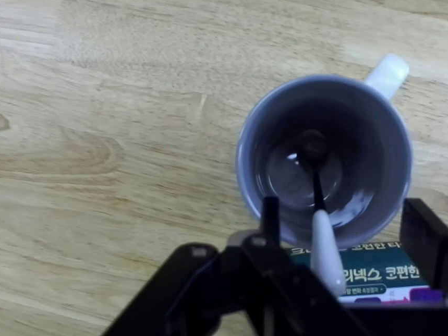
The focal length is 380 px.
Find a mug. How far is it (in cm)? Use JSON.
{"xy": [336, 105], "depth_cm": 21.4}
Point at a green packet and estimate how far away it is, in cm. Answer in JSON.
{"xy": [382, 276], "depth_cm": 27.4}
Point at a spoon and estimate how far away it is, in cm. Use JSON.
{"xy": [326, 265], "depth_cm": 14.9}
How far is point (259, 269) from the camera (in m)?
0.11
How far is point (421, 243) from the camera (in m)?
0.15
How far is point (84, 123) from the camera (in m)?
0.31
